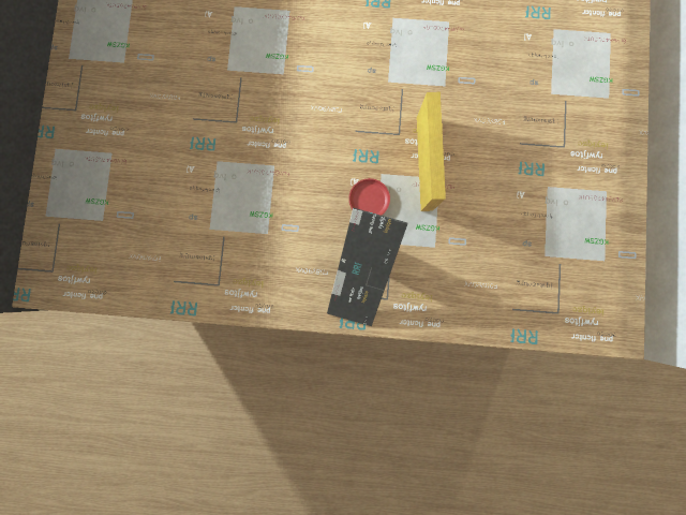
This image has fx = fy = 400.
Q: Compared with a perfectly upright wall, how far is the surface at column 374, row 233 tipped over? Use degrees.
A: Approx. 49 degrees
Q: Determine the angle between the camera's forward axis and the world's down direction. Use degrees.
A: Approx. 5 degrees
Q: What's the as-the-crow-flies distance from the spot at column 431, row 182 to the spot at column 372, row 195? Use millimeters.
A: Approx. 133mm
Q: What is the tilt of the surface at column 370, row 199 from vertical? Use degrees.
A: Approx. 90 degrees
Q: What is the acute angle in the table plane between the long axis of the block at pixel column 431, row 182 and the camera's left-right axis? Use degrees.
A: Approx. 88 degrees
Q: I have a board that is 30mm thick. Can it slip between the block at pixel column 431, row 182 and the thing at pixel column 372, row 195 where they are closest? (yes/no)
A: Yes
